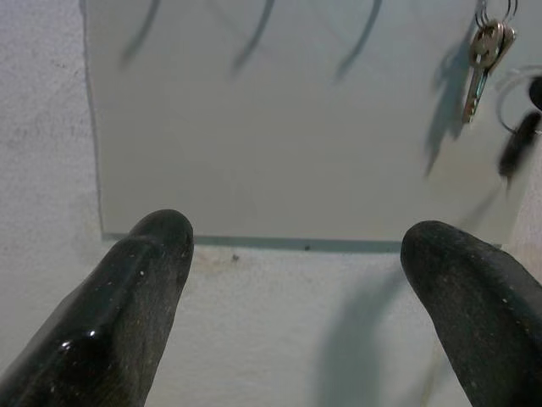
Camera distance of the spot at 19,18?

0.193 metres

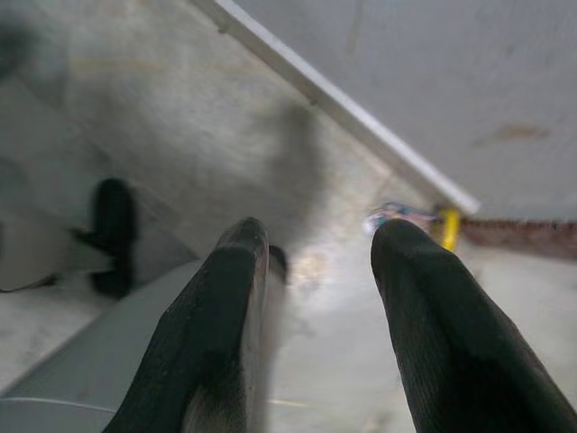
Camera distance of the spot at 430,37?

0.292 metres

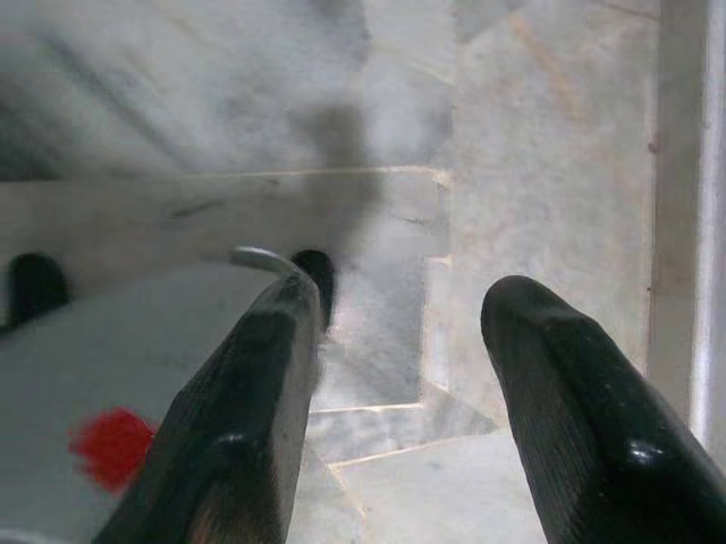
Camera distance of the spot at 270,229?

0.612 metres

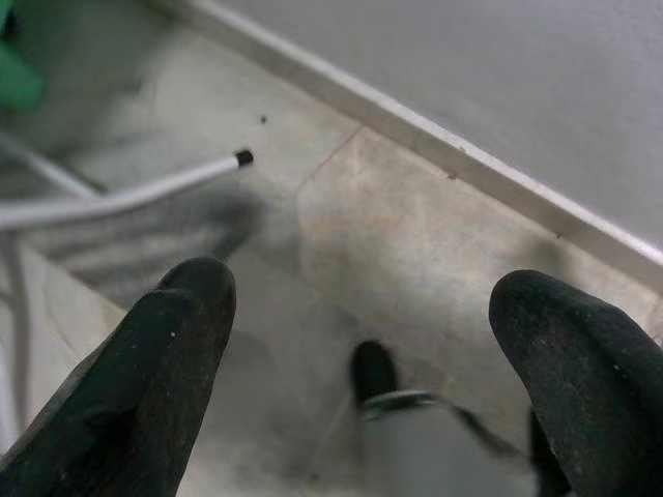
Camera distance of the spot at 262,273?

0.691 metres

